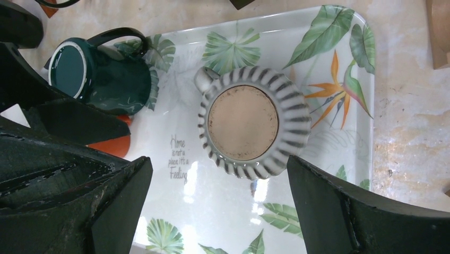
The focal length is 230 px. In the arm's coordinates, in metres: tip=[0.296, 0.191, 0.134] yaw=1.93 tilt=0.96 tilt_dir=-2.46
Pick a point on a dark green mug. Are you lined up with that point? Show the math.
Dark green mug: pixel (102, 76)
Going straight down, the gripper lands at: (238, 155)
Error right in the picture ≈ -0.158 m
Error up in the picture ≈ 0.078 m
Picture right, in the arm's axes = (cos(yaw), sin(yaw)) = (cos(1.93), sin(1.93)) = (-0.352, 0.936)
Picture up, in the arm's axes = (-sin(yaw), cos(yaw)) = (-0.936, -0.352)
Move = error right × picture right + error up × picture up = -0.158 × (-0.352, 0.936) + 0.078 × (-0.936, -0.352) = (-0.017, -0.175) m
Goal = tip + move = (0.296, 0.191) + (-0.017, -0.175) = (0.279, 0.016) m
Length of the move = √((-0.017)² + (-0.175)²) = 0.176 m
Lined up (within 0.02 m)? 0.176 ≥ 0.02, so no
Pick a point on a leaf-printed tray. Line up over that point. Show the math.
Leaf-printed tray: pixel (213, 212)
Going straight down, the gripper lands at: (238, 155)
Error right in the picture ≈ -0.063 m
Error up in the picture ≈ -0.080 m
Picture right, in the arm's axes = (cos(yaw), sin(yaw)) = (cos(1.93), sin(1.93)) = (-0.352, 0.936)
Picture up, in the arm's axes = (-sin(yaw), cos(yaw)) = (-0.936, -0.352)
Move = error right × picture right + error up × picture up = -0.063 × (-0.352, 0.936) + (-0.080) × (-0.936, -0.352) = (0.097, -0.031) m
Goal = tip + move = (0.296, 0.191) + (0.097, -0.031) = (0.393, 0.160) m
Length of the move = √(0.097² + (-0.031)²) = 0.102 m
Lined up before the move (within 0.02 m)? 0.102 ≥ 0.02, so no
